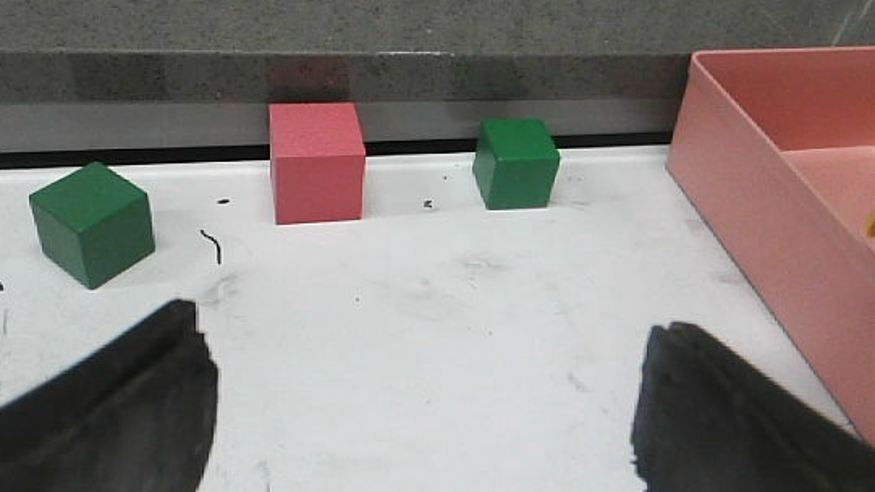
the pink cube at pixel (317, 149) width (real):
6.1 centimeters
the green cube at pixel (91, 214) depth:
46.7 centimeters
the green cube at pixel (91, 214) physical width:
7.1 centimeters
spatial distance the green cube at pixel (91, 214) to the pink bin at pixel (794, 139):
55.7 centimeters
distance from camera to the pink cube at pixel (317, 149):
52.2 centimeters
